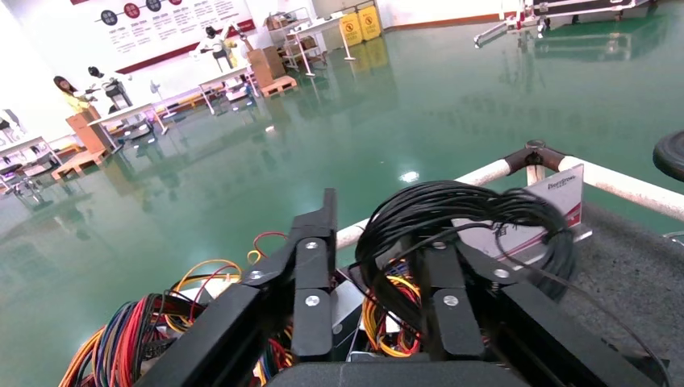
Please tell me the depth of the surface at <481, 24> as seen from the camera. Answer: 27.0 feet.
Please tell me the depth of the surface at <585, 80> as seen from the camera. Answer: 13.6 feet.
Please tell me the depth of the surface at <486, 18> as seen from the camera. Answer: 25.8 feet.
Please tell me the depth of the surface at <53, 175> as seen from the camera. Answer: 22.4 feet.
